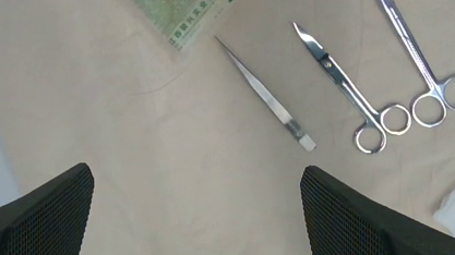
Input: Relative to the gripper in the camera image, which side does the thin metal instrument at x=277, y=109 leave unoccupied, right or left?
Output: left
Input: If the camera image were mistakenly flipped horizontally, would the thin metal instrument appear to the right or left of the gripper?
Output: left
